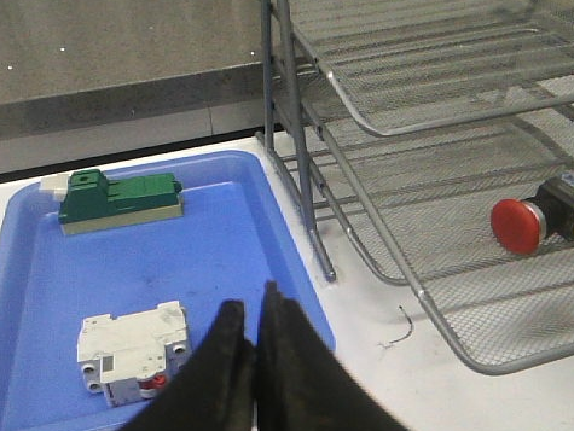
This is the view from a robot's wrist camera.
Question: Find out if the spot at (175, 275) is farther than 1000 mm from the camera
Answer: no

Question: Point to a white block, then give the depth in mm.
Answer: (131, 354), 410 mm

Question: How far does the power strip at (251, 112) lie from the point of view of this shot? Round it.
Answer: power strip not found

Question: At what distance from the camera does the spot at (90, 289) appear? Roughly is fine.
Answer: 520 mm

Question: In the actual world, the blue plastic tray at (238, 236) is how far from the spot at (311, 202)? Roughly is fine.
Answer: 80 mm

